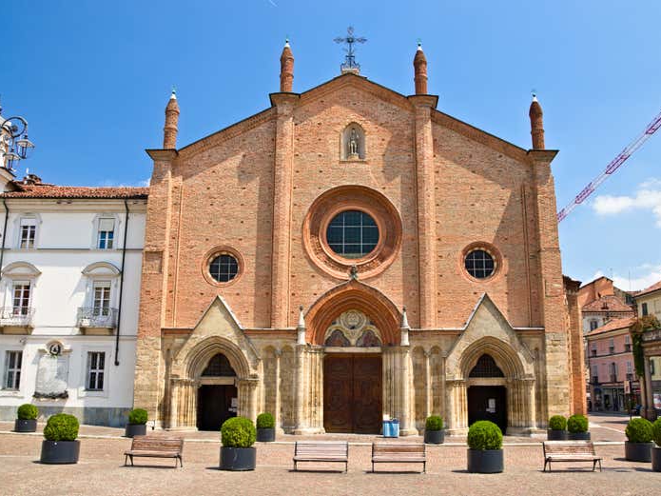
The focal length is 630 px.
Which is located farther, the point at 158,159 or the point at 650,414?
the point at 650,414

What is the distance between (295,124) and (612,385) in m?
50.9

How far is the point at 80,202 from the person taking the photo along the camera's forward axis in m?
31.2

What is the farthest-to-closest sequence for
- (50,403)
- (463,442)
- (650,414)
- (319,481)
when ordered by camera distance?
(650,414) > (50,403) > (463,442) > (319,481)

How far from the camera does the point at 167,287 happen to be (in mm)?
29212

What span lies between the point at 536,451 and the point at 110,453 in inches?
570

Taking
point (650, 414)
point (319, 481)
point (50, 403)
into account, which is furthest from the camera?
point (650, 414)

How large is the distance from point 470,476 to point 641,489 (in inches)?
158

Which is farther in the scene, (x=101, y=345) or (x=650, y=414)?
(x=650, y=414)

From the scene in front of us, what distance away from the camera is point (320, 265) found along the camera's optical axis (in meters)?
29.0

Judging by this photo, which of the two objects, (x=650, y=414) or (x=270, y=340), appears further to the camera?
(x=650, y=414)

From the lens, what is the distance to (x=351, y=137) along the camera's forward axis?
30.4m

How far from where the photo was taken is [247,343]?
27.8m

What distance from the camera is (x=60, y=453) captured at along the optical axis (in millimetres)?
17099

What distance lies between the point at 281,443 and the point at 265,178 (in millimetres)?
12204

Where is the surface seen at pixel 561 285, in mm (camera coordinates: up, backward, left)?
(-1630, -27777, -10172)

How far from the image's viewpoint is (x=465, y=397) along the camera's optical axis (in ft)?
89.0

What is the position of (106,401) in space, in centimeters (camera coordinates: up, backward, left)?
(-701, -2915, 1028)

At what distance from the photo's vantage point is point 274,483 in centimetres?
1496

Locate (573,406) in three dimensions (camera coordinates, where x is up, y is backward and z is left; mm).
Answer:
(-7430, -29530, -11350)

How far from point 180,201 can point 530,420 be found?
60.8 feet

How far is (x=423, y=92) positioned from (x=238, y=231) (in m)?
11.0

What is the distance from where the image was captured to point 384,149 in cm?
3011
